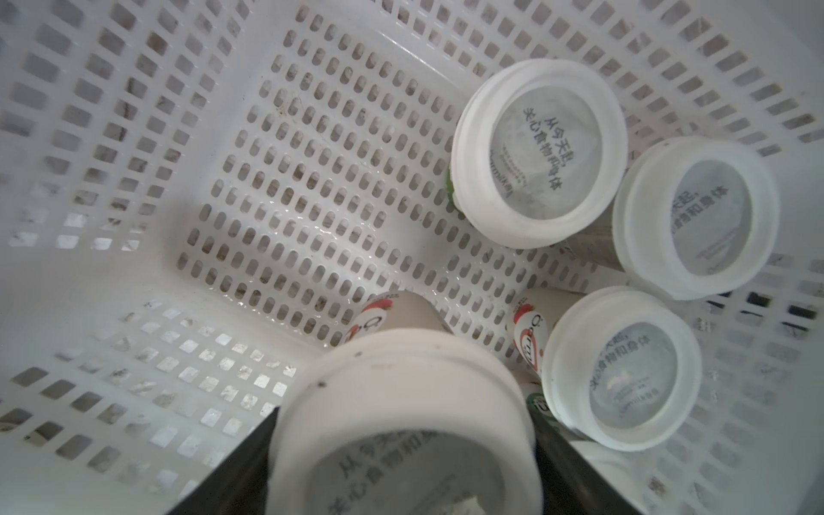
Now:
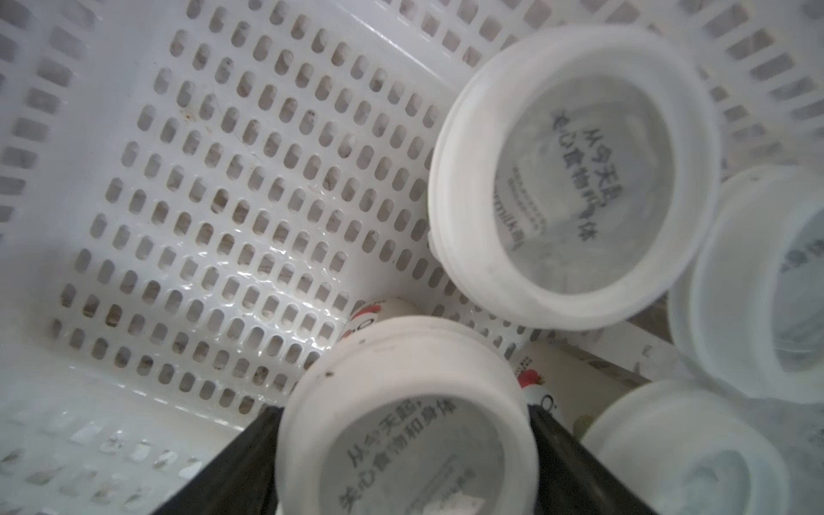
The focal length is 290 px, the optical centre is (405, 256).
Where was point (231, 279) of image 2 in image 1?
[303, 231]
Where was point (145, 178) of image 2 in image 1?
[250, 155]
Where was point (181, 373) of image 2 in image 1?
[265, 298]
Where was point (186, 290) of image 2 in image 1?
[272, 235]
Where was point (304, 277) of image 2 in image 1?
[354, 231]
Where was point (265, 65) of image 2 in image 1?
[333, 77]
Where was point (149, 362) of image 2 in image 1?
[244, 288]
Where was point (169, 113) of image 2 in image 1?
[268, 111]
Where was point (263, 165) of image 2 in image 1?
[329, 146]
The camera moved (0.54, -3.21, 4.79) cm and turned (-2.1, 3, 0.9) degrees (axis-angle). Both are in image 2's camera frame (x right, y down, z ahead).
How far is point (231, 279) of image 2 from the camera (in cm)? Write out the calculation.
Match in image 1: (303, 231)
Lens distortion: small
Without the rotation = (303, 231) rotated by (2.1, -3, -0.9) degrees = (285, 221)
Shift in y = 221 - 279 = -58 px
Pixels from centre = 221 - 256 = -35 px
Depth = (focal length * move down - pixels from centre * move ahead) / shift = (290 * (-3.21) - (-35) * 4.79) / (-58) = (-930.9 - (-167.65)) / (-58) = -763.25 / (-58) = 13.2 cm
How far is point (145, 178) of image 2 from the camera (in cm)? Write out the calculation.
Match in image 1: (250, 155)
Lens distortion: small
Without the rotation = (250, 155) rotated by (2.1, -3, -0.9) degrees = (226, 142)
Shift in x = 226 - 145 = 81 px
Pixels from centre = 226 - 405 = -179 px
Depth = (focal length * move right - pixels from centre * move ahead) / shift = (290 * 0.54 - (-179) * 4.79) / 81 = (156.6 - (-857.41)) / 81 = 1014.01 / 81 = 12.5 cm
